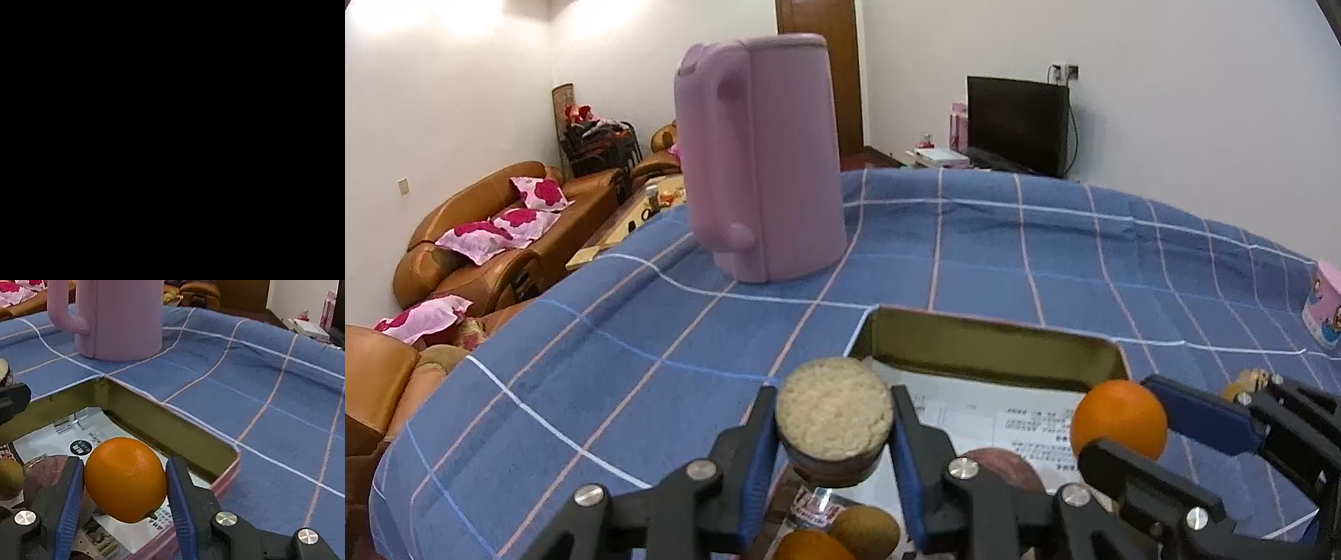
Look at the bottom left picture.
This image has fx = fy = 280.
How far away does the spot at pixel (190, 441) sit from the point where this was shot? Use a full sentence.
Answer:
The spot at pixel (190, 441) lies at roughly 0.212 m from the camera.
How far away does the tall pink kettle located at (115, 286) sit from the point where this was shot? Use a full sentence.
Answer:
The tall pink kettle located at (115, 286) lies at roughly 0.329 m from the camera.
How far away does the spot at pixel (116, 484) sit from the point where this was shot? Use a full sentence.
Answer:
The spot at pixel (116, 484) lies at roughly 0.107 m from the camera.
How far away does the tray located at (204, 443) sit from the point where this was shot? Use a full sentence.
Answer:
The tray located at (204, 443) lies at roughly 0.202 m from the camera.
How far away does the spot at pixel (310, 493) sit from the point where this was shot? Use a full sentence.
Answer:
The spot at pixel (310, 493) lies at roughly 0.217 m from the camera.
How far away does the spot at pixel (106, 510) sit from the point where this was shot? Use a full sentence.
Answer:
The spot at pixel (106, 510) lies at roughly 0.112 m from the camera.
